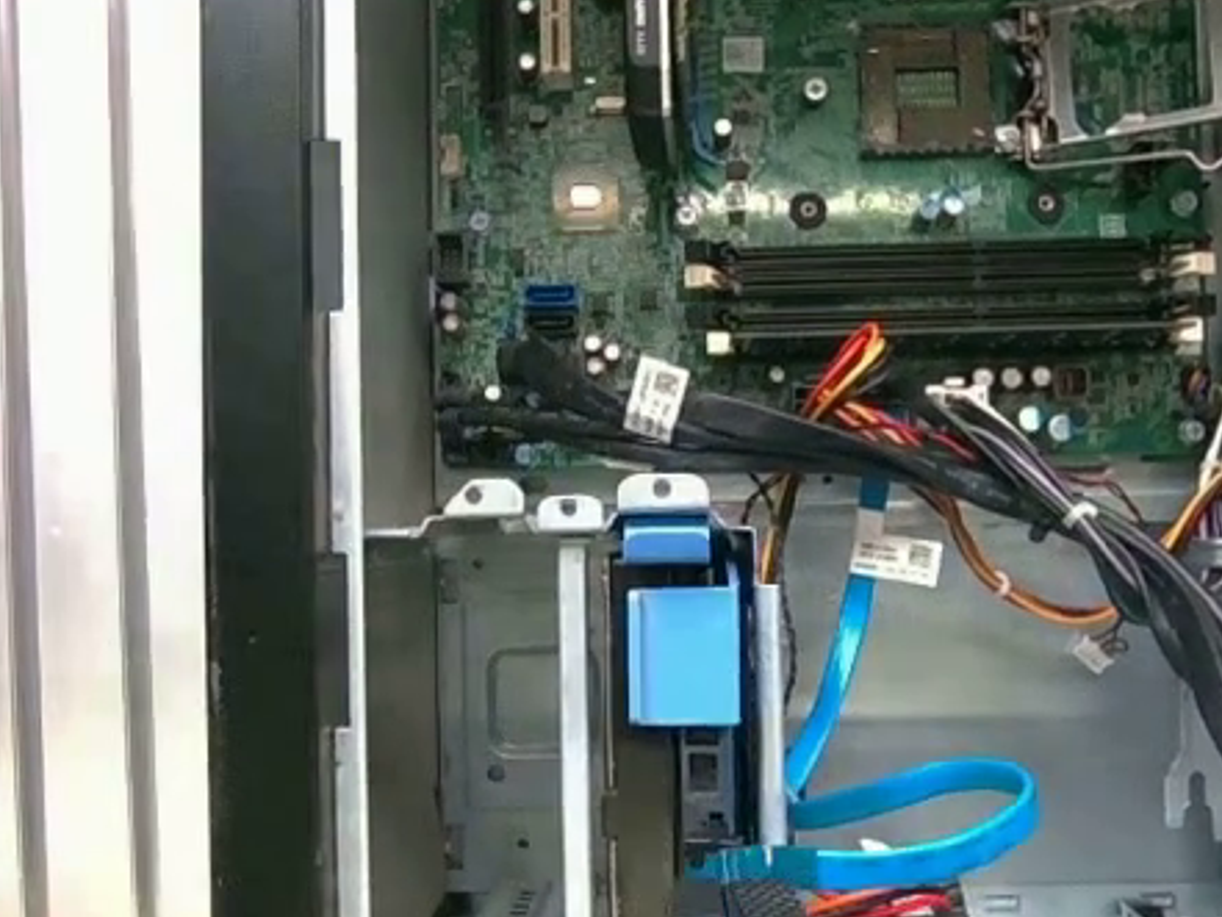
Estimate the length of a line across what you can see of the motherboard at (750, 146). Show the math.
Actual span ≈ 23.2 cm
Opposite edges: (436, 146), (1184, 146)
Span in pixels = 1184 − 436 = 748 px
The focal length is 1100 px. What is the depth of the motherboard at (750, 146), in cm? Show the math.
Depth = focal length × actual span / span in pixels = 1100 × 23.2 / 748 = 34.1 cm
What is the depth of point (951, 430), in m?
0.30
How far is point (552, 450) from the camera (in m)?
0.35
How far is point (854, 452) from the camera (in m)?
0.28
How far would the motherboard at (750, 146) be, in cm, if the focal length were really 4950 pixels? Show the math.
Depth = focal length × actual span / span in pixels = 4950 × 23.2 / 748 = 153.5 cm
